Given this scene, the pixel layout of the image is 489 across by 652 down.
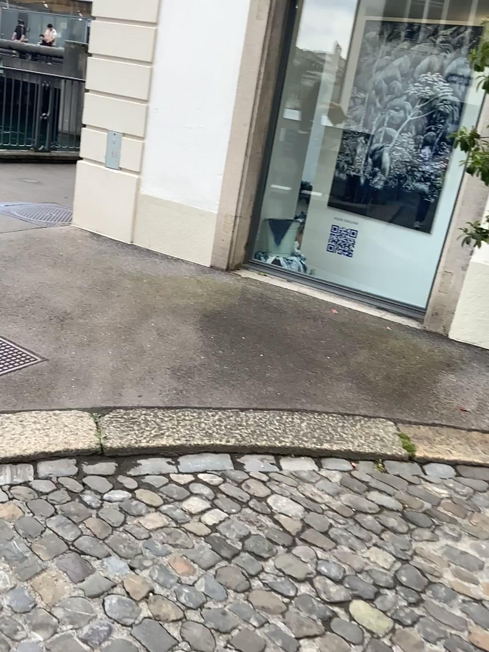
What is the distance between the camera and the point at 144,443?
2.67 meters

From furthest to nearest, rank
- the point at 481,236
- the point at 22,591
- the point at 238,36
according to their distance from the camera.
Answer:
the point at 238,36 → the point at 481,236 → the point at 22,591

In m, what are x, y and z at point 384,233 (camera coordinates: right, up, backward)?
(1.00, 0.66, -4.63)

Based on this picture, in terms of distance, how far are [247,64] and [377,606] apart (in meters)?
3.70

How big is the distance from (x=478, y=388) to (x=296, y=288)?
1579 millimetres

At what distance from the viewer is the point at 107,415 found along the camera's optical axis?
277cm

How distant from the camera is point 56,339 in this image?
3.37 meters

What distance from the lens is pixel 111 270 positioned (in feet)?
15.0

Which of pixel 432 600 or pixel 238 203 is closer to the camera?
pixel 432 600

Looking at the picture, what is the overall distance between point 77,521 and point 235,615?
0.62m

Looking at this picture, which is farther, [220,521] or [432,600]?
[220,521]

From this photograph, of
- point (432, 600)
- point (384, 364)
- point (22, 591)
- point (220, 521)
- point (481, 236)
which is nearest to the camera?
point (22, 591)

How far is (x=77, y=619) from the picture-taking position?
176 cm

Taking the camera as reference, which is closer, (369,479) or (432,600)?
(432,600)

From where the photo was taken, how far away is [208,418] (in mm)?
2906

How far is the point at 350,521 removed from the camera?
2360mm

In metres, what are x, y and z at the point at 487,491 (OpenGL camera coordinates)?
(0.98, -0.67, -2.64)

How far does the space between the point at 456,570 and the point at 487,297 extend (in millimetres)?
2266

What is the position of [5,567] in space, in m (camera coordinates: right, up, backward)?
(-0.70, -0.71, -1.90)

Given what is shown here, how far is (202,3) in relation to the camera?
4.58 metres

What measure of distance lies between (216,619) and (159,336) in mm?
1975

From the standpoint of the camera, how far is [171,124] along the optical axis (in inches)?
193

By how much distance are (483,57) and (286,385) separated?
2.15m
